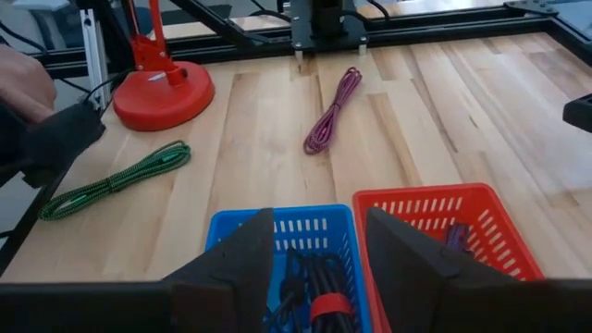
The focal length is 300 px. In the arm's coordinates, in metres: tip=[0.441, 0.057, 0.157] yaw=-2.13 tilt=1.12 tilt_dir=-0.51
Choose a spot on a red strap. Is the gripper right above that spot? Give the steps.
Red strap: at (329, 303)
Spot straight below the gripper: (326, 321)
Error right in the picture ~ 0.003 m
Error up in the picture ~ 0.010 m
Picture right, in the arm's axes = (cos(yaw), sin(yaw)) = (cos(-2.13), sin(-2.13)) = (-0.531, -0.848)
Picture up, in the arm's axes = (-sin(yaw), cos(yaw)) = (0.848, -0.531)
Move = error right * picture right + error up * picture up = 0.003 * (-0.531, -0.848) + 0.010 * (0.848, -0.531) = (0.007, -0.008) m
Goal = tip + move = (0.441, 0.057) + (0.007, -0.008) = (0.448, 0.049) m
Length of the move = sqrt(0.007**2 + (-0.008)**2) = 0.011 m
Lined up (within 0.02 m)? 0.011 < 0.02, so yes
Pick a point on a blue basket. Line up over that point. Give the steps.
Blue basket: at (313, 229)
Spot straight below the gripper: (326, 321)
Error right in the picture ~ -0.006 m
Error up in the picture ~ 0.078 m
Picture right, in the arm's axes = (cos(yaw), sin(yaw)) = (cos(-2.13), sin(-2.13)) = (-0.531, -0.848)
Picture up, in the arm's axes = (-sin(yaw), cos(yaw)) = (0.848, -0.531)
Move = error right * picture right + error up * picture up = -0.006 * (-0.531, -0.848) + 0.078 * (0.848, -0.531) = (0.069, -0.036) m
Goal = tip + move = (0.441, 0.057) + (0.069, -0.036) = (0.510, 0.021) m
Length of the move = sqrt(0.069**2 + (-0.036)**2) = 0.078 m
Lined up already (within 0.02 m)? 0.078 >= 0.02, so no
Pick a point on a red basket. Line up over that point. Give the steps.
Red basket: at (430, 207)
Spot straight below the gripper: (326, 321)
Error right in the picture ~ 0.095 m
Error up in the picture ~ 0.091 m
Picture right, in the arm's axes = (cos(yaw), sin(yaw)) = (cos(-2.13), sin(-2.13)) = (-0.531, -0.848)
Picture up, in the arm's axes = (-sin(yaw), cos(yaw)) = (0.848, -0.531)
Move = error right * picture right + error up * picture up = 0.095 * (-0.531, -0.848) + 0.091 * (0.848, -0.531) = (0.027, -0.129) m
Goal = tip + move = (0.441, 0.057) + (0.027, -0.129) = (0.468, -0.072) m
Length of the move = sqrt(0.027**2 + (-0.129)**2) = 0.132 m
Lined up already (within 0.02 m)? 0.132 >= 0.02, so no
